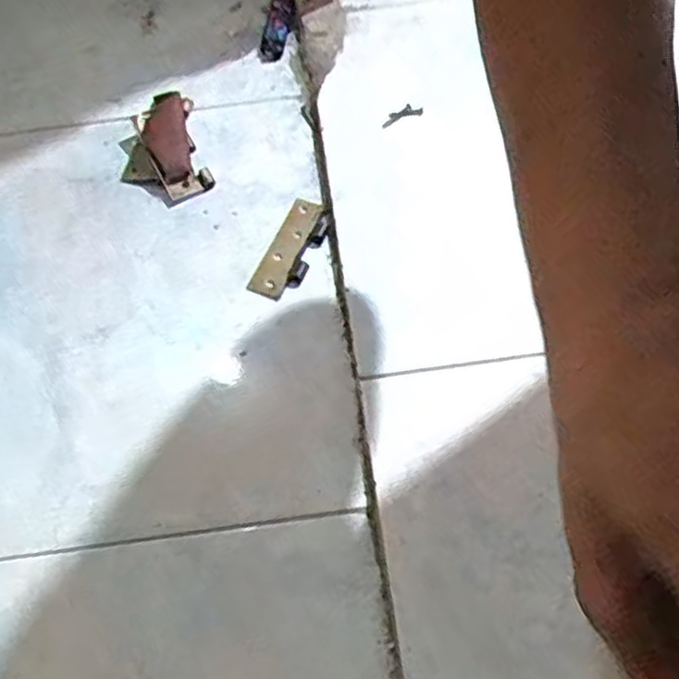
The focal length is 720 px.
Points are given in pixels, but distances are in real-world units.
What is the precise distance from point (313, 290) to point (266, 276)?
1.57 inches

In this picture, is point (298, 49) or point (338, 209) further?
point (298, 49)

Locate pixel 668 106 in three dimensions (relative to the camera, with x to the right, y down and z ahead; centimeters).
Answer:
(12.7, -9.0, 28.0)

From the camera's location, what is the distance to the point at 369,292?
594 millimetres

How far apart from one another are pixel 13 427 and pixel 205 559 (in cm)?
18.1

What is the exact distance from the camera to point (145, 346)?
57.7 cm

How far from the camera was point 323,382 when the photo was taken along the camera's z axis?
55.7cm

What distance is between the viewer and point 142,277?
2.013 feet

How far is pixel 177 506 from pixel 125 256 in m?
0.232

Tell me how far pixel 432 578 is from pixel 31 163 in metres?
0.511

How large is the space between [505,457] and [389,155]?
29.0cm

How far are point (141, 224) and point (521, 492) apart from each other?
0.391 meters

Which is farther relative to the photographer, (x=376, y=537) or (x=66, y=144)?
(x=66, y=144)

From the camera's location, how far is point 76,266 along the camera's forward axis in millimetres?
621

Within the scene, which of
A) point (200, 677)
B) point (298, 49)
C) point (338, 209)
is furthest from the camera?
point (298, 49)

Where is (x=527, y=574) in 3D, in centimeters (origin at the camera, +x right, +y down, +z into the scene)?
(12.3, 15.3, 47.2)

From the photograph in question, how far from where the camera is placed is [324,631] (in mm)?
475

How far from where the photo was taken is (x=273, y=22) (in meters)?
0.745

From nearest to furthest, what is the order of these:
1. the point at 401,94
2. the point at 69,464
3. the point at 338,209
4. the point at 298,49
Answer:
the point at 69,464 → the point at 338,209 → the point at 401,94 → the point at 298,49

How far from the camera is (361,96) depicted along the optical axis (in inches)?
26.13

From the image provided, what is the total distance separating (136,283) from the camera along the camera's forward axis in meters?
0.609

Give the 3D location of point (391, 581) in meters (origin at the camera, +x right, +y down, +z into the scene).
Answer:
(0.034, 0.158, 0.473)

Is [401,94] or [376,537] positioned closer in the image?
[376,537]
